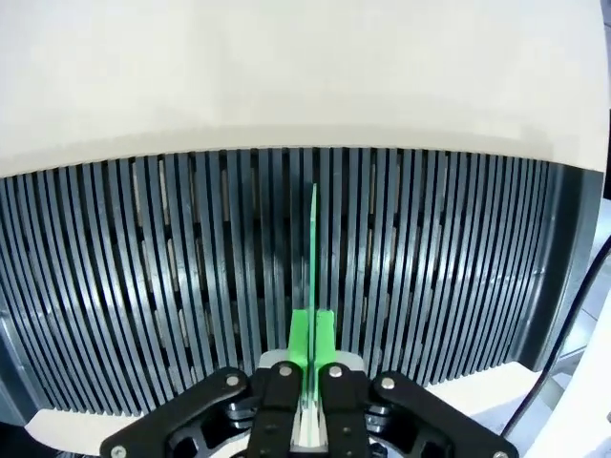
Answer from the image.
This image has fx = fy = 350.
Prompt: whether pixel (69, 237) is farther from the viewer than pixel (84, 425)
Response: No

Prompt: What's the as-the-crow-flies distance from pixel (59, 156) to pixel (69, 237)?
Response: Around 5.2 centimeters

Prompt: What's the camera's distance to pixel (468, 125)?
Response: Around 20.5 centimeters

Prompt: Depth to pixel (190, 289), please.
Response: Around 18.6 centimeters

